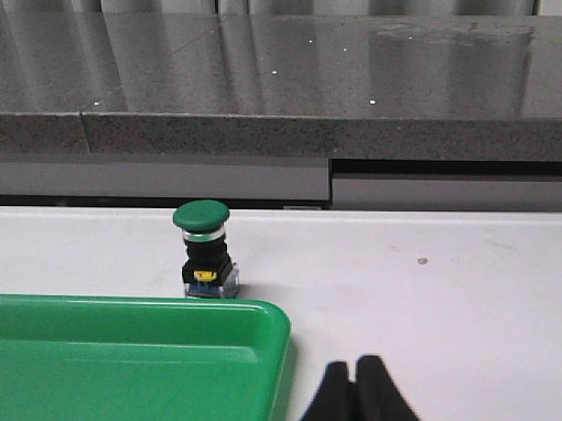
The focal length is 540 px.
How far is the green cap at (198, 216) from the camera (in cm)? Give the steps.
True size ≈ 3.7 cm
Edge pixels: (173, 216), (228, 216)
Size in pixels = 228 − 173 = 55 px
Depth = focal length × true size ÷ size in pixels = 540 × 3.7 ÷ 55 = 36.3 cm
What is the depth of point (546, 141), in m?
0.49
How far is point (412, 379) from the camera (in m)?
0.35
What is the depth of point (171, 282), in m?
0.44
